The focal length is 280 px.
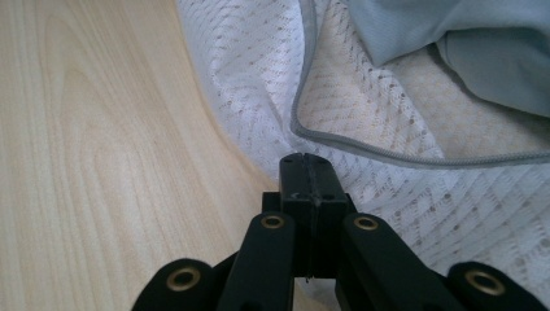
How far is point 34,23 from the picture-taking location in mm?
157

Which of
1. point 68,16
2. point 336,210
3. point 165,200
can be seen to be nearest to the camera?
point 336,210

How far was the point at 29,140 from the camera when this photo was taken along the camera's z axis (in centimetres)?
13.0

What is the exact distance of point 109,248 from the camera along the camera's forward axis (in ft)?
0.364

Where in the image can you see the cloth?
[481,44]

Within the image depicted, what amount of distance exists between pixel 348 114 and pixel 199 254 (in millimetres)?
85

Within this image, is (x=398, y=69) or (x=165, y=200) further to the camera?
(x=398, y=69)

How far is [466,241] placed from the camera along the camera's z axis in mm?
89

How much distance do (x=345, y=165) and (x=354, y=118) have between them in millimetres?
28

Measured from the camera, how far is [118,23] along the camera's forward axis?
0.155 metres

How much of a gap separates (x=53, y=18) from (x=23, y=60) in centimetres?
3.0

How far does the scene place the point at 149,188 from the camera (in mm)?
120

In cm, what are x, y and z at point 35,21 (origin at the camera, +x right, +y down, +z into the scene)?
(-13.4, -7.5, 15.7)

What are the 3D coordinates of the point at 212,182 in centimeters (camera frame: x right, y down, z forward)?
(-2.6, 1.1, 12.0)

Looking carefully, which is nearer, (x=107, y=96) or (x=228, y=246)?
(x=228, y=246)

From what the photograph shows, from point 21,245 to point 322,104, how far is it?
0.137m

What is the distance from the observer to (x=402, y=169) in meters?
0.102

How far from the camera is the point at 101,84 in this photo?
0.140 meters
